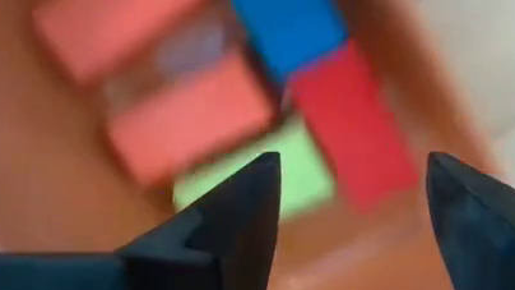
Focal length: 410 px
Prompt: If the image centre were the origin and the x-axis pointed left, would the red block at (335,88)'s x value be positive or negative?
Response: negative

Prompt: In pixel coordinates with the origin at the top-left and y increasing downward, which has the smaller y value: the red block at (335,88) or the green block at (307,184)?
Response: the red block

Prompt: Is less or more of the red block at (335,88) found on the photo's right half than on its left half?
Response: more

